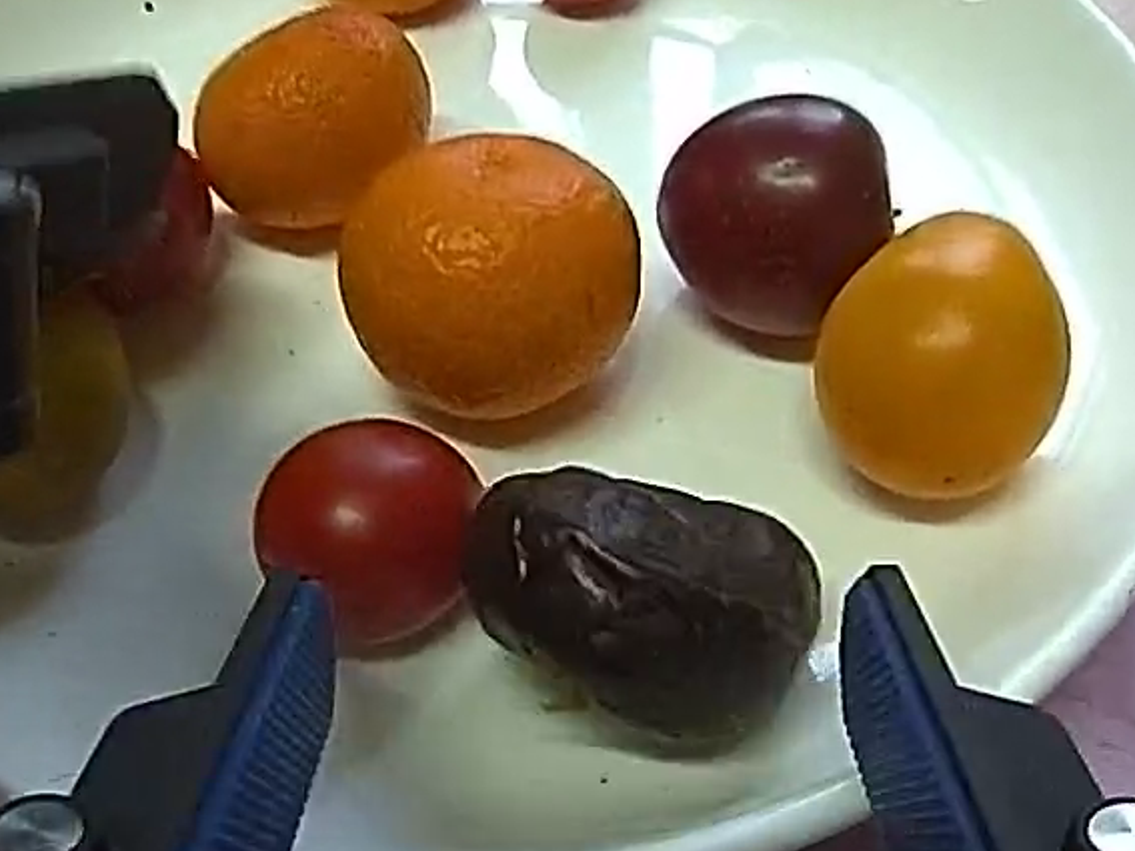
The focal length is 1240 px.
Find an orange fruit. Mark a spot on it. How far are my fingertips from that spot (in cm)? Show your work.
Where the fingertips would meet: at (601, 626), depth: about 12.9 cm
Orange fruit: at (489, 263), depth: about 17.2 cm
Forward = object depth - fingertip depth = 17.2 - 12.9 = 4.3 cm
Right of the fingertips: about -1.5 cm
Down from the fingertips: about -4.0 cm
Total distance = sqrt(forward^2 + right^2 + down^2) = sqrt(4.3^2 + (-1.5)^2 + (-4.0)^2) = 6.1 cm
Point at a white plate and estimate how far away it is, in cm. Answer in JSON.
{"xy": [467, 795], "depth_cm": 14.8}
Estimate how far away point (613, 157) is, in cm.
24.0
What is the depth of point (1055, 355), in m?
0.161
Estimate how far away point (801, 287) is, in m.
0.186
